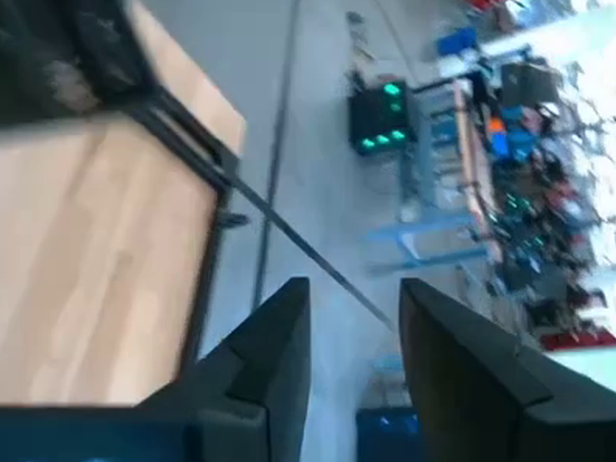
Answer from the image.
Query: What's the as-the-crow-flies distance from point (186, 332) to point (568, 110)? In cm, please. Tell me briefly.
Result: Close to 521.2 centimetres.
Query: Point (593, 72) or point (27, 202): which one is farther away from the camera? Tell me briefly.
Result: Point (593, 72) is deeper.
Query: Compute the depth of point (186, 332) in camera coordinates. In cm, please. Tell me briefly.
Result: Depth: 72.0 centimetres.
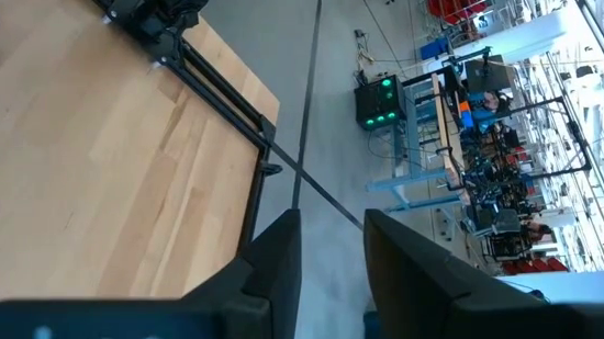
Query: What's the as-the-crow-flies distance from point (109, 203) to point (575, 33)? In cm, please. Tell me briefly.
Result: Close to 625.5 centimetres.
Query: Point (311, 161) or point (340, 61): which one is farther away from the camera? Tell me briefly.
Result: Point (340, 61) is deeper.
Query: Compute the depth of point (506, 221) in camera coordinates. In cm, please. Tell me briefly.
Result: Depth: 449.6 centimetres.
